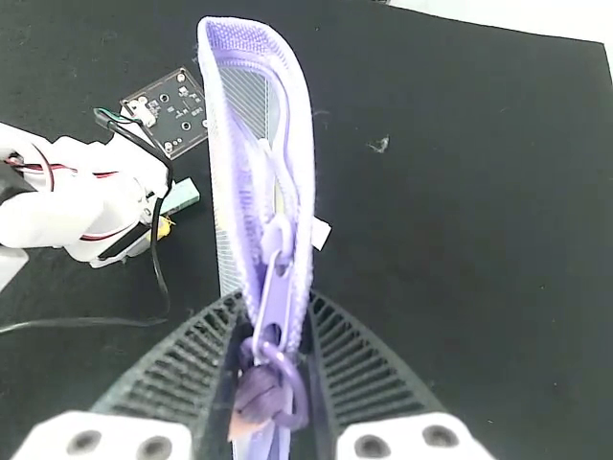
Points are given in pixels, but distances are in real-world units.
Please determine how far apart the spot at column 360, row 435 and the spot at column 353, row 86 are.
They're about 0.379 m apart.
What's the range from the camera to the spot at column 353, row 86?
Somewhere near 0.413 m.
Quick sanity check: the spot at column 530, row 209 more than 0.6 m out from the camera?
no
Guess how far the spot at column 360, row 435 is from the lens.
Looks like 0.076 m.
